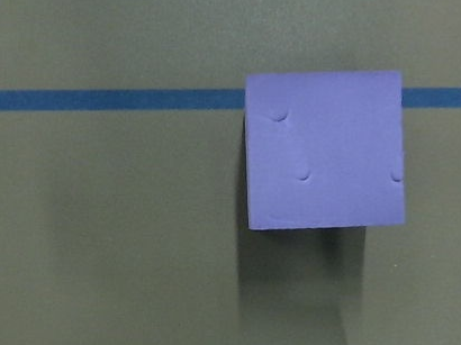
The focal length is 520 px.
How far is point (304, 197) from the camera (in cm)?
20.3
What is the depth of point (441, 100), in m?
0.264
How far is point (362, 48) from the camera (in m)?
0.262
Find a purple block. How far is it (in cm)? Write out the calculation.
Pixel: (324, 132)
Edge pixels: (246, 152), (401, 147)
Span in the image = sqrt((401 - 246)^2 + (152 - 147)^2) = 155 px
True span ≈ 6.1 cm
Depth = focal length * true span / span in the image = 520 * 6.1 / 155 = 20.5 cm
